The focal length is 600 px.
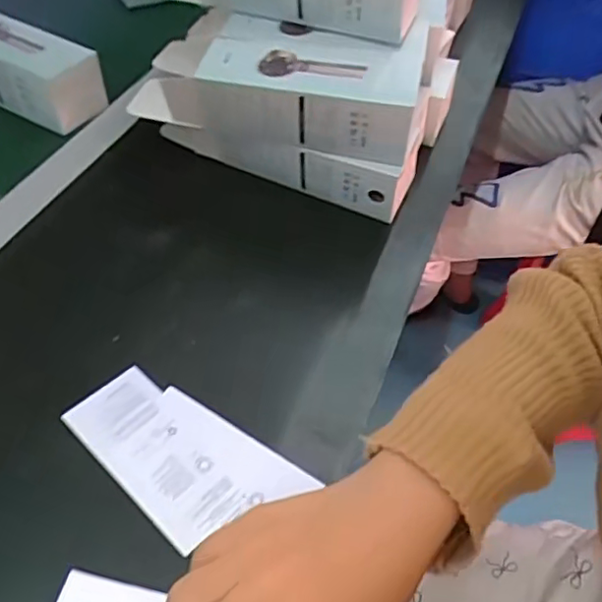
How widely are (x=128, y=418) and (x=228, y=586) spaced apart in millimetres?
150

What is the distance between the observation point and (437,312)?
1.391 meters

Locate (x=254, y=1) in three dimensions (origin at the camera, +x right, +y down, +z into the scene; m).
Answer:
(-0.036, -0.233, 0.471)

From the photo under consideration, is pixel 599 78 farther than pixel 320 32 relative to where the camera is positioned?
Yes

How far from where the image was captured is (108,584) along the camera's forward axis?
30.9 cm

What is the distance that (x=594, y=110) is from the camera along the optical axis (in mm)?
1002

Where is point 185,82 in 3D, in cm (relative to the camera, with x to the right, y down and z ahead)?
(-8.4, -15.9, 43.8)

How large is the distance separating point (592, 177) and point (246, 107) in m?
0.627

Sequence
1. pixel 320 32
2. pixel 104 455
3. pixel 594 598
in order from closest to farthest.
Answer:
1. pixel 104 455
2. pixel 594 598
3. pixel 320 32

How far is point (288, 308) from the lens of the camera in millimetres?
491

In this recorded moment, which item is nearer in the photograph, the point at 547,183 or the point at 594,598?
the point at 594,598

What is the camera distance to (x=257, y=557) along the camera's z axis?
0.263 meters

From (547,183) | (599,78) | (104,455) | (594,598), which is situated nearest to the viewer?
(104,455)

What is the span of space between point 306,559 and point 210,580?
0.151ft

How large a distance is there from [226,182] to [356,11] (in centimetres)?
17.7

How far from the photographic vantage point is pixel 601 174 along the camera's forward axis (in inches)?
34.10

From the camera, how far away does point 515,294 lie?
38.0 centimetres

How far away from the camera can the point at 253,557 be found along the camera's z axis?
0.867 feet

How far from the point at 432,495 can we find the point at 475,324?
4.048ft

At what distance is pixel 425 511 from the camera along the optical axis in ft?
0.880

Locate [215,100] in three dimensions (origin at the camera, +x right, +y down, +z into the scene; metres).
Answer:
(-0.064, -0.151, 0.456)

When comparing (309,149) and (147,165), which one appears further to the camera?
(147,165)

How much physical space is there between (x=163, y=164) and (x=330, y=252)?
0.167 meters
